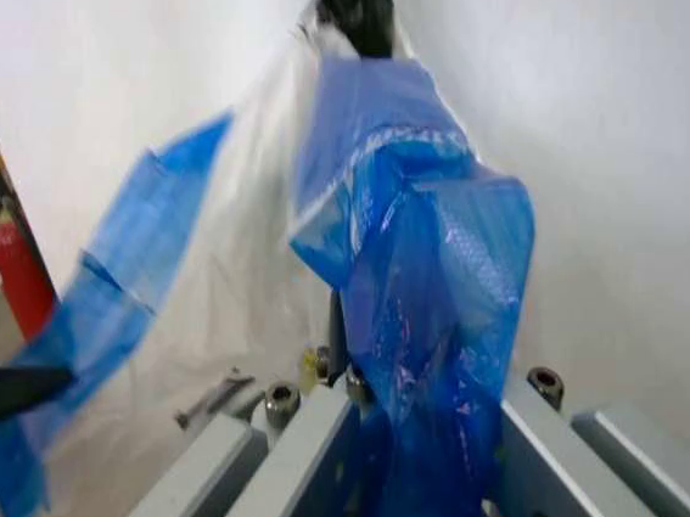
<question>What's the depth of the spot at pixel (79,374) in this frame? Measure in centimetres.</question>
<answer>Approx. 21.1 cm.</answer>
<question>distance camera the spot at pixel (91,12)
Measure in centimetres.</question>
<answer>Approx. 56.1 cm.</answer>
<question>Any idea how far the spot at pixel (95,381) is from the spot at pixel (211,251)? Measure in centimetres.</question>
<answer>Approx. 42.3 cm.</answer>
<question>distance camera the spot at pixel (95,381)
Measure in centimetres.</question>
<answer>Approx. 21.4 cm.</answer>
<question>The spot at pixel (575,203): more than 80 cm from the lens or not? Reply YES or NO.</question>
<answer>NO.</answer>
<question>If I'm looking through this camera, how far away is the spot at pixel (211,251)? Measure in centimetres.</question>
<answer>Approx. 62.6 cm.</answer>
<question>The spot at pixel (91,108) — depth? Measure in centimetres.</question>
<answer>Approx. 62.5 cm.</answer>
